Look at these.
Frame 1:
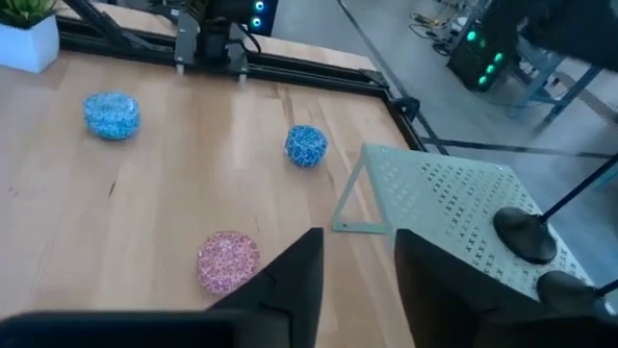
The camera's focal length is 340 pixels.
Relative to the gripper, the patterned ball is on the left.
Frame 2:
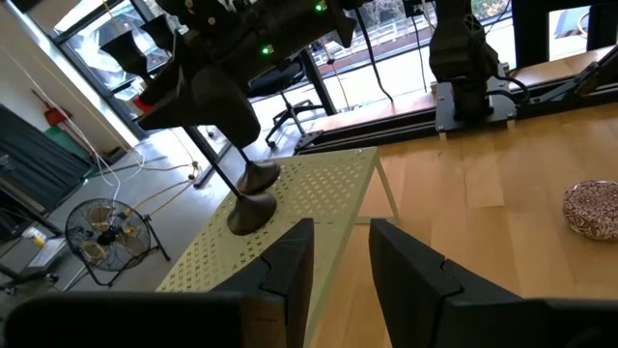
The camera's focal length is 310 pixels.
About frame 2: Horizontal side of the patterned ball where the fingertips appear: left
